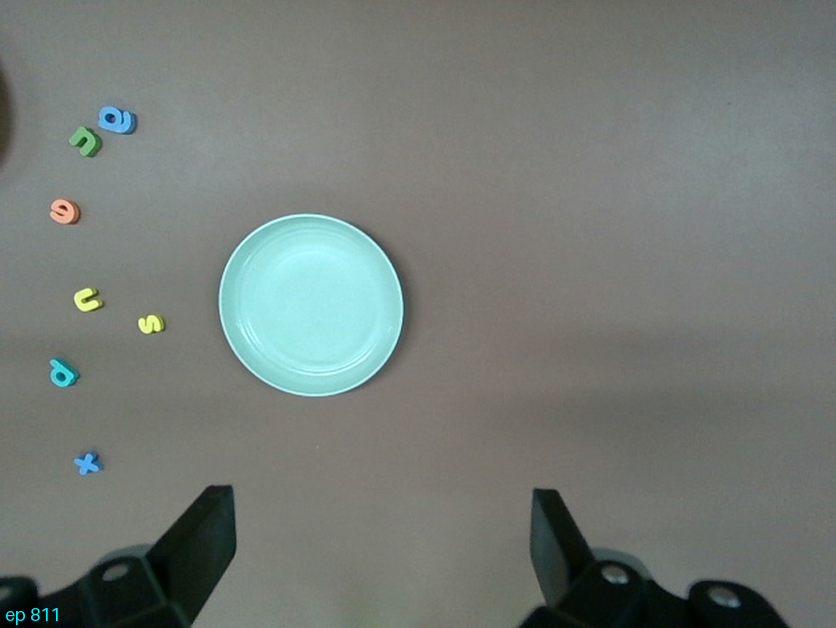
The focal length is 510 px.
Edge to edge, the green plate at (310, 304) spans twenty centimetres.
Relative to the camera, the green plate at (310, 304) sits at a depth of fifty-six centimetres.
